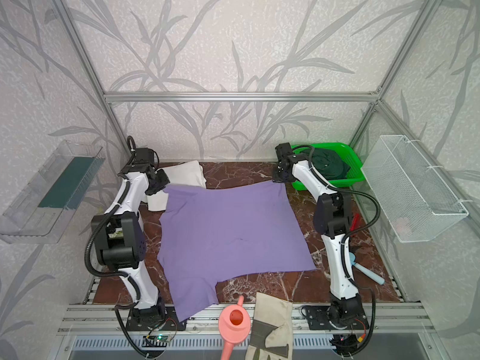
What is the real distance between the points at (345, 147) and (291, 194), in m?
0.406
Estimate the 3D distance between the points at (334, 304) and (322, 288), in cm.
15.7
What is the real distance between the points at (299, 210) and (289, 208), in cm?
4.7
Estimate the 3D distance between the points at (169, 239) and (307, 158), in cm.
64.2
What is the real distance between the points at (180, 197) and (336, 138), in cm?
87.2
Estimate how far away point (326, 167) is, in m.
1.103
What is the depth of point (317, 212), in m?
0.658
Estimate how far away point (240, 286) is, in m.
0.821
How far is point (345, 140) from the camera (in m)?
1.200
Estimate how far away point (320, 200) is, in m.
0.624
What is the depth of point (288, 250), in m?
0.912
